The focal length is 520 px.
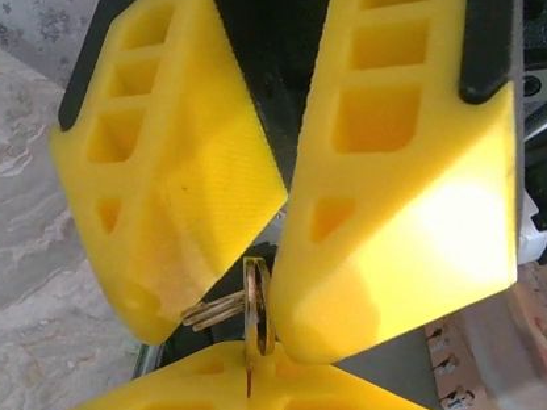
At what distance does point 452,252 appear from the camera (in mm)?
68

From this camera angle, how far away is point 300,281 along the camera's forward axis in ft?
0.20

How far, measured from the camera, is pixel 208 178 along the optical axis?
9.4 centimetres

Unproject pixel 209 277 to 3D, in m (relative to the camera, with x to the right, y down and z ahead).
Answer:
(-0.012, 0.013, 0.094)

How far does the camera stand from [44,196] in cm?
49.4

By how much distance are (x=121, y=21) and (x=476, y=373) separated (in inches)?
27.55

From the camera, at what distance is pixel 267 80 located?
12.2cm

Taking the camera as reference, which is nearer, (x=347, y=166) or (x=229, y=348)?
(x=347, y=166)

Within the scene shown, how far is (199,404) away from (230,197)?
43 millimetres

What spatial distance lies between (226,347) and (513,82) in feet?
0.19

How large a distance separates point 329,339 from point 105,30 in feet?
0.24

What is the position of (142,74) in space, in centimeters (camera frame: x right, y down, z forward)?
(-2.4, -2.4, 9.1)

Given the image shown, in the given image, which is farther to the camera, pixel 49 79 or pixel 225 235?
pixel 49 79

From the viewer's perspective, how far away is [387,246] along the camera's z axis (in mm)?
62

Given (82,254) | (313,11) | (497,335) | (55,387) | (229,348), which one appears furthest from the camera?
(497,335)

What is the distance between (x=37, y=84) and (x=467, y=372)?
25.48 inches

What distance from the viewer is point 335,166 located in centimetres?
6.5

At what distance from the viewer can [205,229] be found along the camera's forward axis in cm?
9.3

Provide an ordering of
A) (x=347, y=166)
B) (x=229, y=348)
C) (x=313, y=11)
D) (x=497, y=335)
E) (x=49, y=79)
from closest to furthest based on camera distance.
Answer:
1. (x=347, y=166)
2. (x=229, y=348)
3. (x=313, y=11)
4. (x=49, y=79)
5. (x=497, y=335)

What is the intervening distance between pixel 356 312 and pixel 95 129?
0.173 ft

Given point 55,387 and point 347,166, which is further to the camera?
point 55,387

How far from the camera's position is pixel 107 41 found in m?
0.10

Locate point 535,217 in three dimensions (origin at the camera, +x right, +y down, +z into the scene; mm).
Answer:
(189, 9, 385)
